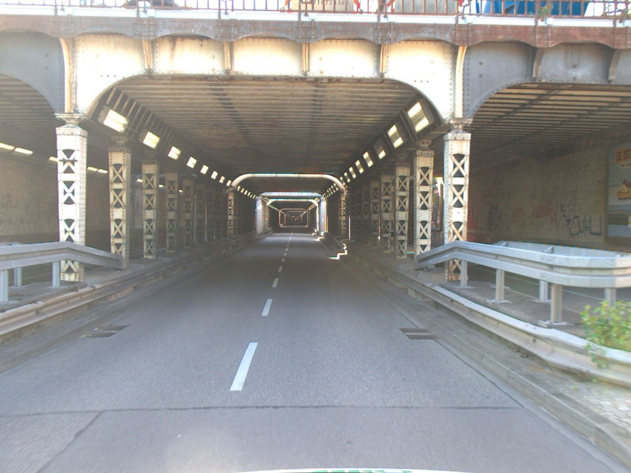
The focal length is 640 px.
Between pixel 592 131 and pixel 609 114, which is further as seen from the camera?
pixel 592 131

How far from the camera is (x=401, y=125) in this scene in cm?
1747

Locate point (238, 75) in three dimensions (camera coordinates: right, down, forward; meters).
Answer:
(-1.56, -3.12, 12.94)

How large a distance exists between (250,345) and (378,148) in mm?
14451

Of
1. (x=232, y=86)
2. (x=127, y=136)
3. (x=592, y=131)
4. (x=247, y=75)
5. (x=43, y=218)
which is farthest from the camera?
(x=43, y=218)

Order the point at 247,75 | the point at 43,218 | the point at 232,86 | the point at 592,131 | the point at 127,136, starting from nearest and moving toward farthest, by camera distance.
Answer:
the point at 247,75 → the point at 232,86 → the point at 127,136 → the point at 592,131 → the point at 43,218

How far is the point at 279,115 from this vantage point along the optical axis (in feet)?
58.2

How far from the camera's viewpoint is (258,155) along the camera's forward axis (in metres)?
28.7

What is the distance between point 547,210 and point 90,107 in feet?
56.6

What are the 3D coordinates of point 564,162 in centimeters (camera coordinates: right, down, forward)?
(876, -247, 2219)

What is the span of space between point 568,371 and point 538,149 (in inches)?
763

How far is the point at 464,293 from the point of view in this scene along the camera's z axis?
35.0ft

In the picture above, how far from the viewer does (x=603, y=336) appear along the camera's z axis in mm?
6135

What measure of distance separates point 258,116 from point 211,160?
12235 mm

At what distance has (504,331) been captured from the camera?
8385 mm

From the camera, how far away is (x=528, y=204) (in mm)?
25741

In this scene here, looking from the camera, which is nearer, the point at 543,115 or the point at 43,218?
the point at 543,115

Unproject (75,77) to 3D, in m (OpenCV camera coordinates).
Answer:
(-4.80, -3.03, 12.82)

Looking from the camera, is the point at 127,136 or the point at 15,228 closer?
the point at 127,136

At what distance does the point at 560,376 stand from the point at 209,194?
2830cm

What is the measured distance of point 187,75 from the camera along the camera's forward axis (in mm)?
12892

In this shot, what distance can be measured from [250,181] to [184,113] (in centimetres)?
3153

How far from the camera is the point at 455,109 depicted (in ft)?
42.8
